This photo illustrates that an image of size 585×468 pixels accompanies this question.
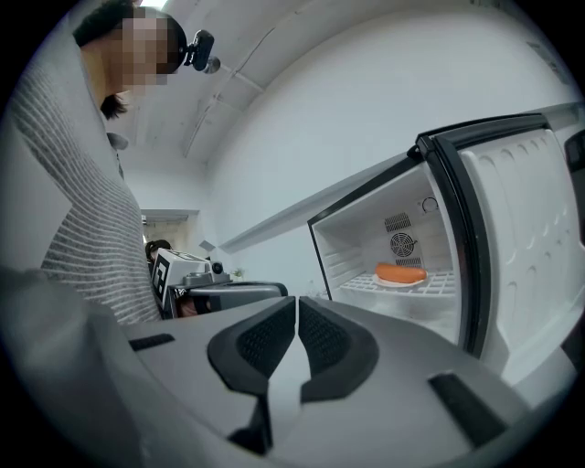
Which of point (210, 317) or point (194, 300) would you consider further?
point (194, 300)

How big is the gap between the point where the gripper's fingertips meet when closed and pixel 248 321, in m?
0.04

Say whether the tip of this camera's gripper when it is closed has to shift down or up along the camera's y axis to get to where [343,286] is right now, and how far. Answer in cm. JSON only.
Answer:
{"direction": "down", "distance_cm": 14.7}

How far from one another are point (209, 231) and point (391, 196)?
90.46 inches

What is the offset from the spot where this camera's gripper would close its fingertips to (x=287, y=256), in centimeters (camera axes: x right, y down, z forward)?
(-5.0, 18.3, 115.5)

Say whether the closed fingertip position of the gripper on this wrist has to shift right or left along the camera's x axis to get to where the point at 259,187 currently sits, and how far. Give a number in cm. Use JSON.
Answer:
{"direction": "left", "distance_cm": 34.0}

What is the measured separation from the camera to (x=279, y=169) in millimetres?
1162

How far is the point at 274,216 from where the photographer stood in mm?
1242

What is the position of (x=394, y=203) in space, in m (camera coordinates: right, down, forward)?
(0.295, -0.081, 0.348)

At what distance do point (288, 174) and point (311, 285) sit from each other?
96.0 cm

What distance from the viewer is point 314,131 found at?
3.064 feet

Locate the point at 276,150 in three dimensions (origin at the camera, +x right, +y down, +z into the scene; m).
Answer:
(-0.158, -0.746, 1.167)

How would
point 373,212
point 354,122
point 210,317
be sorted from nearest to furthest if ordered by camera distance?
1. point 210,317
2. point 373,212
3. point 354,122

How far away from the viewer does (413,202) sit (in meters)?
0.34

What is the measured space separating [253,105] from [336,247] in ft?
6.46

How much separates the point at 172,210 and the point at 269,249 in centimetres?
168.1

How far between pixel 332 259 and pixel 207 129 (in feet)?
7.87

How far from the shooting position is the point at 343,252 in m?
0.51

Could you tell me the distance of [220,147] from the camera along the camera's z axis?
6.054 feet

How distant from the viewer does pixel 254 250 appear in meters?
1.55

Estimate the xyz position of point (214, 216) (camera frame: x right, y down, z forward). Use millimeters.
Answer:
(-1241, -231, 1982)

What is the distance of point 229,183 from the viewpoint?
166.7 centimetres

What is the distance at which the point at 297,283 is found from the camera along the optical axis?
1214mm

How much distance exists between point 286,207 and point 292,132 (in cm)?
65.8

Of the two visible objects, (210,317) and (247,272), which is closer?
(210,317)

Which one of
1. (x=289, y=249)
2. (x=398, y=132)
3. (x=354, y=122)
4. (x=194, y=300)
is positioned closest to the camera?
(x=194, y=300)

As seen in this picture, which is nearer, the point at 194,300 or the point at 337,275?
the point at 194,300
